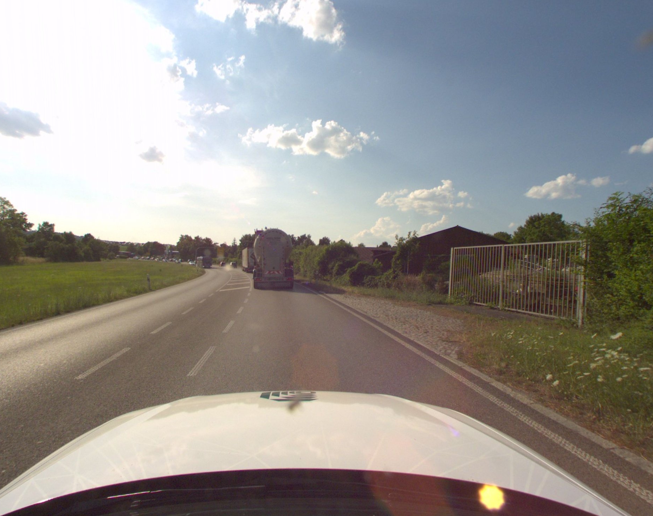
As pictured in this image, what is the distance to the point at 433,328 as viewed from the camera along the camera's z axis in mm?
8604

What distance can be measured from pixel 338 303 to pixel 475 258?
7703mm

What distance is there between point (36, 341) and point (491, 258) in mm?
15014

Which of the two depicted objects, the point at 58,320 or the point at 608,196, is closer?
the point at 58,320

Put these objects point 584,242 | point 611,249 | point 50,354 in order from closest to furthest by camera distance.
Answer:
point 50,354 → point 611,249 → point 584,242

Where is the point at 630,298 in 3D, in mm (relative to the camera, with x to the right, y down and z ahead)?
(7027, 957, 9000)

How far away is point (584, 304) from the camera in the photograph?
10924 mm

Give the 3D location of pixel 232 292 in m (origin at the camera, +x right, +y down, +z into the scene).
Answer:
(-5.24, 1.87, 18.23)

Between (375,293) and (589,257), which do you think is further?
(375,293)

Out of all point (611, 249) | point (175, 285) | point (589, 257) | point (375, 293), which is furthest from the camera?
point (175, 285)

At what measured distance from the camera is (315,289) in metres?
20.8

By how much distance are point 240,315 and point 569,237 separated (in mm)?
10383

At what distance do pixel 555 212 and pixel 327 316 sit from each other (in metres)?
76.2

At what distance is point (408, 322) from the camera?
9.43 m

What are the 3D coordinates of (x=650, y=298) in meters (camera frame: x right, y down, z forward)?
(5.87, 0.73, 7.09)

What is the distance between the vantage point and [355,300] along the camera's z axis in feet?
49.3

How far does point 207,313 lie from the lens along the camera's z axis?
10287 millimetres

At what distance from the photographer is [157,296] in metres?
16.3

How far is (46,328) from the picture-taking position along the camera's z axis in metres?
7.98

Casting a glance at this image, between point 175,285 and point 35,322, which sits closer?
point 35,322

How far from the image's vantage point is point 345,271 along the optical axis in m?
28.2

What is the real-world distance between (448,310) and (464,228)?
3900 centimetres

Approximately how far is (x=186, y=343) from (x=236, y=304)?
253 inches
